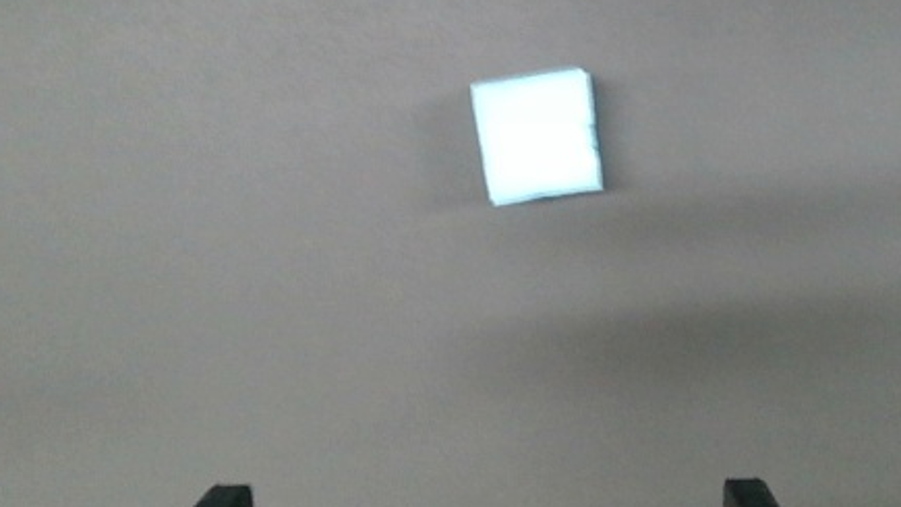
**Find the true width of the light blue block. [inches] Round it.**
Approx. 2 inches

